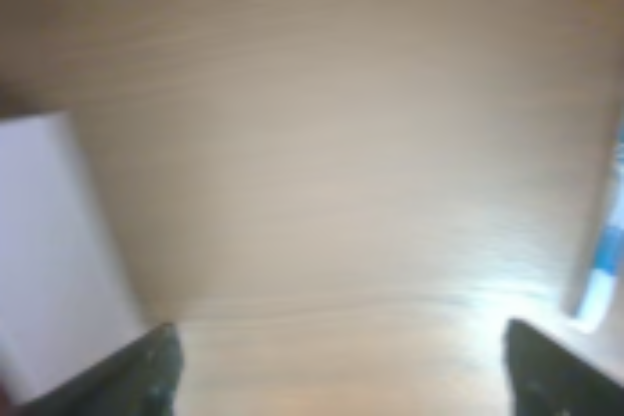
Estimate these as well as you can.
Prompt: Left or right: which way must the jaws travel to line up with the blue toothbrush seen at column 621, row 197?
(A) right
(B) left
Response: (A)

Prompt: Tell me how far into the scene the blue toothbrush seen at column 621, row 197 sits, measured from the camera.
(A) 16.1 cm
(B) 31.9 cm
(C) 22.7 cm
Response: (C)

